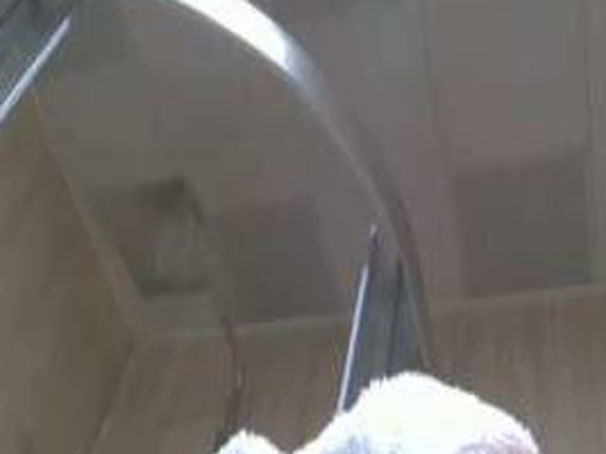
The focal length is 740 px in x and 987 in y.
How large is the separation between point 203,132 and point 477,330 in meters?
0.69

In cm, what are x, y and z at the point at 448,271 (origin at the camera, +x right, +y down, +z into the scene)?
(33.4, 7.5, 167.4)

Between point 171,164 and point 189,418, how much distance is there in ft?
1.46

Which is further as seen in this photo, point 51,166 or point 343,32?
point 51,166

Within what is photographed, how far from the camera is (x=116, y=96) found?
1654 mm

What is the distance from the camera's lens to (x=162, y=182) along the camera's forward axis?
1.42 m

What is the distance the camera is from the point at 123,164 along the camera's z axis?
172.2 centimetres

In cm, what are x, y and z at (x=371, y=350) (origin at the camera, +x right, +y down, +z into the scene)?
(10.1, 13.6, 108.1)

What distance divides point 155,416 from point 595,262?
105.7 cm

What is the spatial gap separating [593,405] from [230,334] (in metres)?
0.88

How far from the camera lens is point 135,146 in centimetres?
170.4

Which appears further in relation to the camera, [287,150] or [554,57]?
[287,150]

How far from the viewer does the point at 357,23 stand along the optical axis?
1.46 m

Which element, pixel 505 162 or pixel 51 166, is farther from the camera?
pixel 51 166

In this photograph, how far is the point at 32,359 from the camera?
163.9cm

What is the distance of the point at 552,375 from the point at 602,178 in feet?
1.07

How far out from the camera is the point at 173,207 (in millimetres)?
1434

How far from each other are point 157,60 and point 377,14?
0.47 metres

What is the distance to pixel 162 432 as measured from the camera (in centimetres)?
175.5

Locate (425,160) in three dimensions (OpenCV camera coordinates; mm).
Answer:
(260, -106, 1558)

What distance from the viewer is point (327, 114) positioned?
3.642 feet
